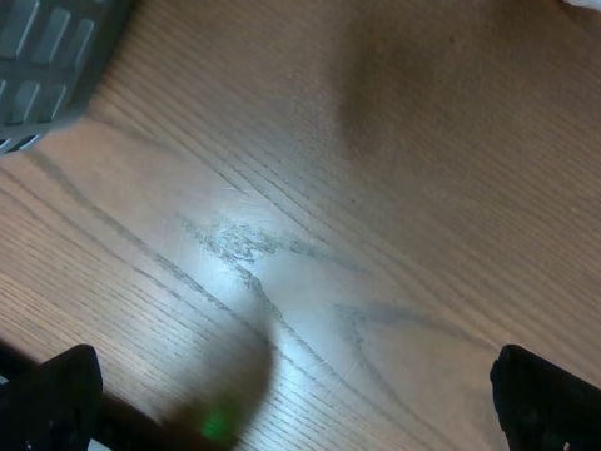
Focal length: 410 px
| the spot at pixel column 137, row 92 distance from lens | 25.1 centimeters |
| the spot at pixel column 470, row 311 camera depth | 26.3 centimeters |
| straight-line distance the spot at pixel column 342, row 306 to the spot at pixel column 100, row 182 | 18.1 centimeters |
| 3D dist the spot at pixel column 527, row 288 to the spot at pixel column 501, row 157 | 8.5 centimeters |
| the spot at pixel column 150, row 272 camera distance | 27.8 centimeters |
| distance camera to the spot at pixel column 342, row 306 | 27.1 centimeters |
